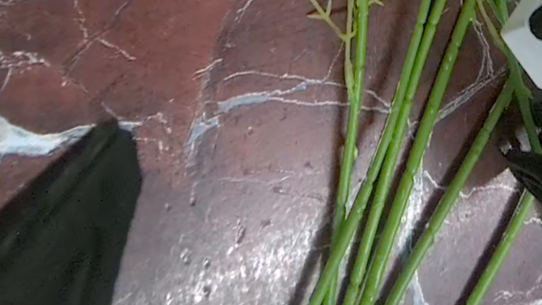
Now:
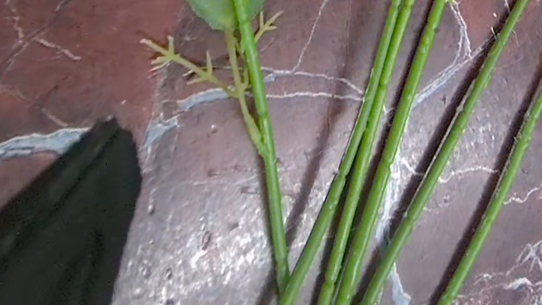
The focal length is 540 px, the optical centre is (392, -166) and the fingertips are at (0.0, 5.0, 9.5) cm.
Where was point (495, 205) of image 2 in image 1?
[515, 224]
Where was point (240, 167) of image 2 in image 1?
[273, 168]
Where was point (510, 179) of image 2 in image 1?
[531, 199]
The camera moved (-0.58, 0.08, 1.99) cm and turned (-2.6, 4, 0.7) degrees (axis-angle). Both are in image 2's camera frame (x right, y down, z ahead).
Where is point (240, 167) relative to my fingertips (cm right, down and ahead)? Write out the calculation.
Same point in image 1: (273, 168)
Lens distortion: small
With the camera's turn undone = (273, 168) rotated by (2.6, -4, -0.7) degrees = (240, 142)
Shift in y = 142 - 167 = -25 px
Pixels from centre = 142 - (-166) = 308 px
Depth = (focal length × move down - pixels from centre × move ahead) / shift = (540 × 0.08 - 308 × 1.99) / (-25) = (43.2 - 612.92) / (-25) = -569.72 / (-25) = 22.8 cm
Right of the camera ≈ -6.4 cm
Down from the camera ≈ 13.2 cm
From the fingertips = (right, down, depth) - fingertips = (-6.4, 13.2, 22.8) - (0.0, 5.0, 9.5) = (-6.4, 8.2, 13.3) cm
Is that point where the fingertips would close? no
